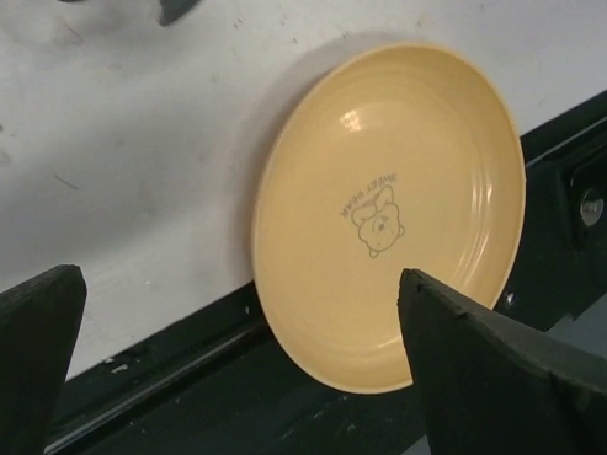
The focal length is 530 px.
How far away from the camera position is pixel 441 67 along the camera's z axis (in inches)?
12.04

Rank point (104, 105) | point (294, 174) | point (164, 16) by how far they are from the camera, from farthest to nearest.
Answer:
point (294, 174), point (104, 105), point (164, 16)

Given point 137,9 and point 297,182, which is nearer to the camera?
point 137,9

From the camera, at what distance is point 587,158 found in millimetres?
434

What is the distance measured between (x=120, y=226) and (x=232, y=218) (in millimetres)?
59

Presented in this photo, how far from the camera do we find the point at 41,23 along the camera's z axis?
213 mm

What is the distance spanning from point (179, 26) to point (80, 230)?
4.19 inches

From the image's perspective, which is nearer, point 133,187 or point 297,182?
point 133,187

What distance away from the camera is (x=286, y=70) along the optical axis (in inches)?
11.03

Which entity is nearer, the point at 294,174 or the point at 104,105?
the point at 104,105

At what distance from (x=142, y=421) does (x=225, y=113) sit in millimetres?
163

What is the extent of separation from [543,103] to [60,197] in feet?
1.103

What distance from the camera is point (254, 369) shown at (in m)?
0.302

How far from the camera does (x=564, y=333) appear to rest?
17.97 inches

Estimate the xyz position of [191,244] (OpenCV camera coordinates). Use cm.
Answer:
(-5.7, 0.8, 26.7)

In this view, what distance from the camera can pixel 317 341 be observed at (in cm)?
30.5

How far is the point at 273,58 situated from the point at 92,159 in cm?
10.7

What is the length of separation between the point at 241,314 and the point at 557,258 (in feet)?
0.893

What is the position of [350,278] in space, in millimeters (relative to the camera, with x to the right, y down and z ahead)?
(27, 30, 320)

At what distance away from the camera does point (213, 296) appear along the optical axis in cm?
27.9

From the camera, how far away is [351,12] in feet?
0.973

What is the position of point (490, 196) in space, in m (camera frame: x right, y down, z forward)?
(0.121, -0.021, 0.357)

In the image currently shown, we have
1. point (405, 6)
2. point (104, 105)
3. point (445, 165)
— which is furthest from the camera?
point (445, 165)
